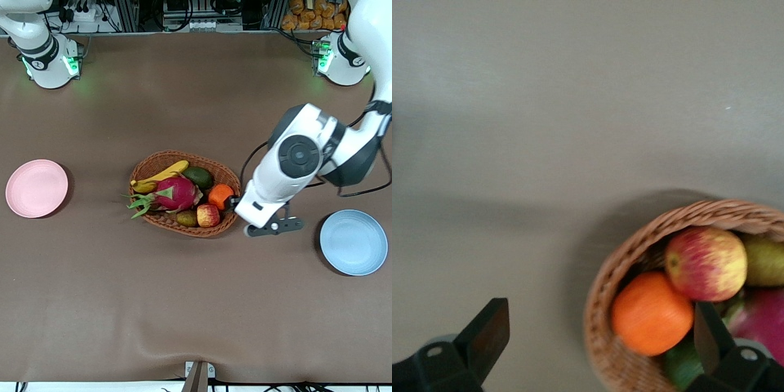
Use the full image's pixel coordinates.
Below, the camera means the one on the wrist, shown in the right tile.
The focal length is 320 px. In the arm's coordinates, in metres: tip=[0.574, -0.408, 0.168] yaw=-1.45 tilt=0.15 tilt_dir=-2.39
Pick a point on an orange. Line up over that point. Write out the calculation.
Orange: at (653, 314)
Going straight down, the gripper lands at: (598, 225)
Gap right in the image ≈ 0.045 m
Gap up in the image ≈ -0.061 m
Image right, in the arm's axes = (cos(yaw), sin(yaw)) = (cos(-1.45), sin(-1.45)) = (0.121, -0.993)
Image up, in the arm's axes = (-sin(yaw), cos(yaw)) = (0.993, 0.121)
Move = gap right × image right + gap up × image up = 0.045 × (0.121, -0.993) + (-0.061) × (0.993, 0.121) = (-0.055, -0.052) m
Target = tip + move = (0.574, -0.408) + (-0.055, -0.052) = (0.519, -0.460) m
Length of the move = √((-0.055)² + (-0.052)²) = 0.076 m
Lined up before moving (within 0.02 m)? 0.076 ≥ 0.02, so no
